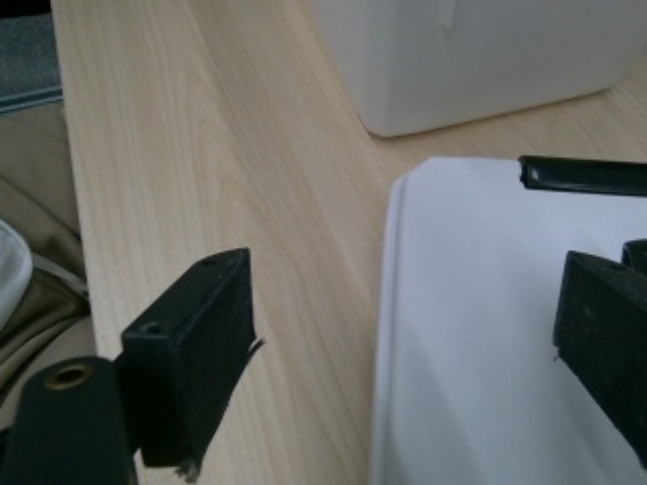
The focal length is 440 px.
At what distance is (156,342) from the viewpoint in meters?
0.07

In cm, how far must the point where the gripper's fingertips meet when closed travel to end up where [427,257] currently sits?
5.8

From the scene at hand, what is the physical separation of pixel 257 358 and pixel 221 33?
0.680 feet

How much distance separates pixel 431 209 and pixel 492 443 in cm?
8.9

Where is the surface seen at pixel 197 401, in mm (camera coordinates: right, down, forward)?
(-21, 26, 74)

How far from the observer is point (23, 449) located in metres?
0.05

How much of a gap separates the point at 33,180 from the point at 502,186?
0.33m

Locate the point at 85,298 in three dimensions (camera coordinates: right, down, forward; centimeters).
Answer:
(-16.8, 4.0, 32.6)

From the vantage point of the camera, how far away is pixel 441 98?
20.9 centimetres

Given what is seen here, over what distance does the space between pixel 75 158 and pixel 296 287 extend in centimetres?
13.8

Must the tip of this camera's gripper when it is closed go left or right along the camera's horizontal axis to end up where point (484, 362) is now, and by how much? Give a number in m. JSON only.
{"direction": "right", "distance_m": 0.036}

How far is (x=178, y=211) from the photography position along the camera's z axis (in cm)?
21.6

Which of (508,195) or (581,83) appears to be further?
(581,83)

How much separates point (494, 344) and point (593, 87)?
17.9cm

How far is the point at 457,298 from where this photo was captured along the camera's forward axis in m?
0.16

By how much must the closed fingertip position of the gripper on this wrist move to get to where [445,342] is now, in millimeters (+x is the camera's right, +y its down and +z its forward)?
(24, 26, 37)

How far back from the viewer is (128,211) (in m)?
0.22

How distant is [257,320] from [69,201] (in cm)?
22.8

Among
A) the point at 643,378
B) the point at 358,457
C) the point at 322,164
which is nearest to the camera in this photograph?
the point at 643,378

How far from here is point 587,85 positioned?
232mm

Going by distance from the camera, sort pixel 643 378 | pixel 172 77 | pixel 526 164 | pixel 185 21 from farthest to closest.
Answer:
pixel 185 21 > pixel 172 77 > pixel 526 164 > pixel 643 378

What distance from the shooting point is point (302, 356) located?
0.581ft

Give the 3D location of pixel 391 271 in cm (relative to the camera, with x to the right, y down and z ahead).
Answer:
(2.8, 1.2, 17.5)

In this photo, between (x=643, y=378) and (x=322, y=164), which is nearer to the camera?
(x=643, y=378)

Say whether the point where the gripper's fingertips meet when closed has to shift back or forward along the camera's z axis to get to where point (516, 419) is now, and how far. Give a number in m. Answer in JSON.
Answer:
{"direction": "forward", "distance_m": 0.023}

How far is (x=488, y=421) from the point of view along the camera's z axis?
13.5 centimetres

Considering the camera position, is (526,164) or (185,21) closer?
(526,164)
